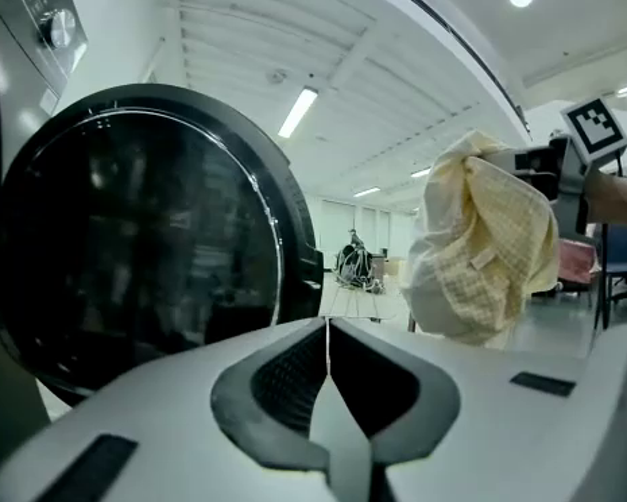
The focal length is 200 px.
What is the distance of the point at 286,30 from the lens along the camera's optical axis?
1372mm

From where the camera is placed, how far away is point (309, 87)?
1914 millimetres

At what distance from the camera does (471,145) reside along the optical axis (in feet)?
0.586

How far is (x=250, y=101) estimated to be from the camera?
2638 mm

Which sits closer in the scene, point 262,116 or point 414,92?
point 414,92

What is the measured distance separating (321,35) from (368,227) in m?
5.024

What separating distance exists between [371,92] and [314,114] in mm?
1025

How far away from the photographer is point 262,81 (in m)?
2.186

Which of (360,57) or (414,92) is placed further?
(414,92)

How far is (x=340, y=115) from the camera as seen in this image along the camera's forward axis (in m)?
2.855

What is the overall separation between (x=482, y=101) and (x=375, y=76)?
1.614 meters

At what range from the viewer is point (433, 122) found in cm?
265.3

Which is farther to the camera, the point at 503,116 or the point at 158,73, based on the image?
the point at 503,116

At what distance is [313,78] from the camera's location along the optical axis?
209.1 centimetres

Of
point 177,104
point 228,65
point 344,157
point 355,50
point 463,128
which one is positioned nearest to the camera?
point 177,104

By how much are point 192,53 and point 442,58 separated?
9.984ft

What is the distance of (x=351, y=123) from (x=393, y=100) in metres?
0.889

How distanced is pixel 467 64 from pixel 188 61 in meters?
3.512

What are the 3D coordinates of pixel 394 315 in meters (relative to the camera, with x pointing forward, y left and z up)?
(2.652, -1.085, -0.896)

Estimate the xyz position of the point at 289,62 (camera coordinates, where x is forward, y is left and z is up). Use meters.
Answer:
(1.830, 0.327, 2.241)

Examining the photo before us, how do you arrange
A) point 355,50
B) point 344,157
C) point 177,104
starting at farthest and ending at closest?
point 344,157 → point 355,50 → point 177,104

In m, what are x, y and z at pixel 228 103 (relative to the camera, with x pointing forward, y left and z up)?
(2.677, 1.437, 2.361)

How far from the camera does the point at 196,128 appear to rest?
0.191 meters
